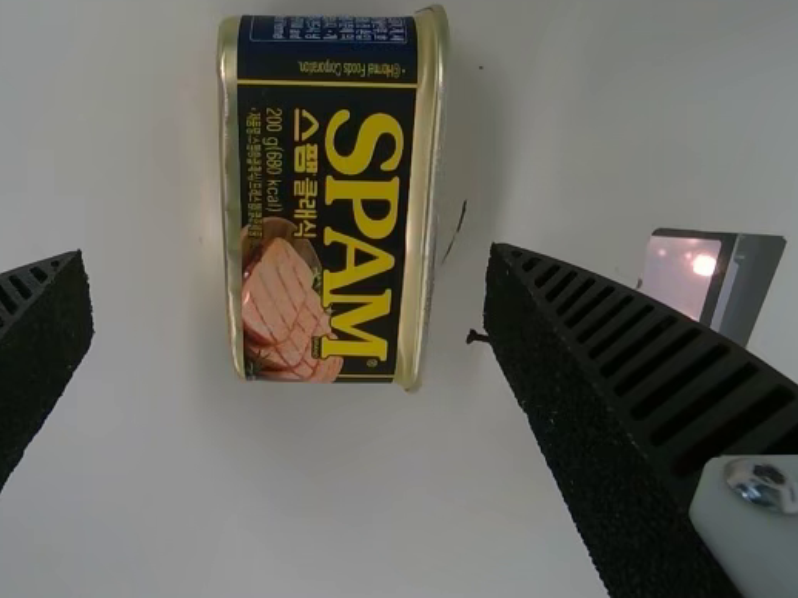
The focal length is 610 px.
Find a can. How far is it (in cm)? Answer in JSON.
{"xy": [331, 99], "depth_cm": 13.6}
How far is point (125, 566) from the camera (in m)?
0.25
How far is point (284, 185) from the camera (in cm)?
14.2
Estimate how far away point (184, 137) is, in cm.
19.0
